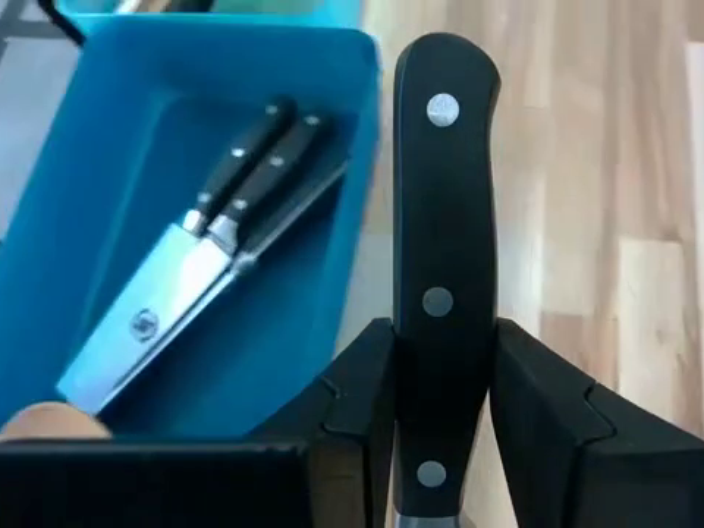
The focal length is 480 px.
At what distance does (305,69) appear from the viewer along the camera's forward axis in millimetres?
311

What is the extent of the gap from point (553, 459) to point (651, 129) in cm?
30.1

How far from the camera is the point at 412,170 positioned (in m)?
0.090

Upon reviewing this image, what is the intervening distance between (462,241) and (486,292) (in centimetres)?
1.1

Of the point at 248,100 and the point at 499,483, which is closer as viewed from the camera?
the point at 499,483

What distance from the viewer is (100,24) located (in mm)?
318

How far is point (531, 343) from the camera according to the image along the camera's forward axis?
0.088m

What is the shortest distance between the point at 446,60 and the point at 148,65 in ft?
1.030

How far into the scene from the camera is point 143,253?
0.337m

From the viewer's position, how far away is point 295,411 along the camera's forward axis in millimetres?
67

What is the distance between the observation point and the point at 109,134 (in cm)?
33.8

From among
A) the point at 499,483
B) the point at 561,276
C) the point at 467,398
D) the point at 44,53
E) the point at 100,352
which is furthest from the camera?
the point at 44,53

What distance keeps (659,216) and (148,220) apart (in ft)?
1.100

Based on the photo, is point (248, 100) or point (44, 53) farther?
point (44, 53)

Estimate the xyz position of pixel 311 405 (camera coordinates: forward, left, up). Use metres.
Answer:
(0.068, 0.005, -0.020)

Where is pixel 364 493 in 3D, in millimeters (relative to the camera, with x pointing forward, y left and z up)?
(65, -2, -32)

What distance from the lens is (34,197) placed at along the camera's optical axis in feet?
0.968
